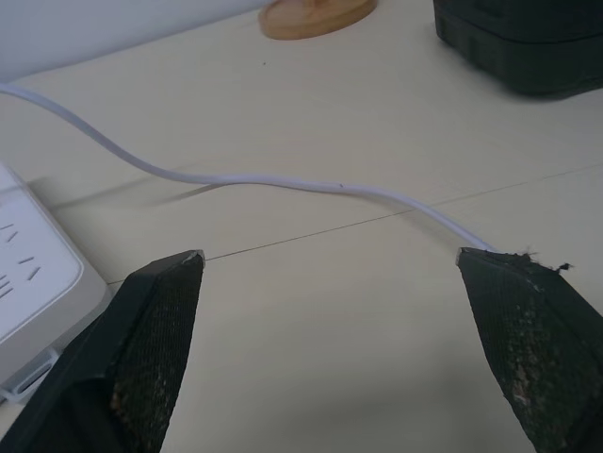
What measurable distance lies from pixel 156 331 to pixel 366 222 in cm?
13.8

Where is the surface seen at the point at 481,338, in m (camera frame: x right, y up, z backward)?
(0.043, -0.027, -0.089)

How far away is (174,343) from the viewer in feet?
0.257

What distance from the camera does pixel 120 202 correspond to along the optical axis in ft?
0.829

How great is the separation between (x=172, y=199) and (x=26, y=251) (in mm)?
85

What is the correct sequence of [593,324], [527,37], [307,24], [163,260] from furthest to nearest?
[307,24]
[527,37]
[163,260]
[593,324]

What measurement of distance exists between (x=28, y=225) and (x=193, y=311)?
0.164 meters

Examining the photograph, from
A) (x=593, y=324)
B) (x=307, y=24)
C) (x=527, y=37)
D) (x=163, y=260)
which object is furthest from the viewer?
(x=307, y=24)

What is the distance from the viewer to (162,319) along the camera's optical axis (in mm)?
73

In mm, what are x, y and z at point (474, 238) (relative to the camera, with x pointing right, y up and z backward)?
(76, -5, -164)

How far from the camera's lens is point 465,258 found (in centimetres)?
9.6

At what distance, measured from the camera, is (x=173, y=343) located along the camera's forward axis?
7.8 cm

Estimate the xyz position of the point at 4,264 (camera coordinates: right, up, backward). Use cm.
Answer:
(-14.6, -1.8, -18.0)

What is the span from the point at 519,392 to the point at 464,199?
5.04 inches

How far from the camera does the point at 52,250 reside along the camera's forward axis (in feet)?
0.594

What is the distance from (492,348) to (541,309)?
0.068 ft

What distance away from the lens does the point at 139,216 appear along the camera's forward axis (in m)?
0.238

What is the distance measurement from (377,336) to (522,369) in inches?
2.62

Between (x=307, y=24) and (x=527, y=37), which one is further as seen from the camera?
(x=307, y=24)

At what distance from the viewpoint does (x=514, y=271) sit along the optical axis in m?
0.075

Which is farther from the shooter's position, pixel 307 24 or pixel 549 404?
pixel 307 24

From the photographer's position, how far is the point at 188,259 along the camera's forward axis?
0.090 meters

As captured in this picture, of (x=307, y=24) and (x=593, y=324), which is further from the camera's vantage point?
(x=307, y=24)
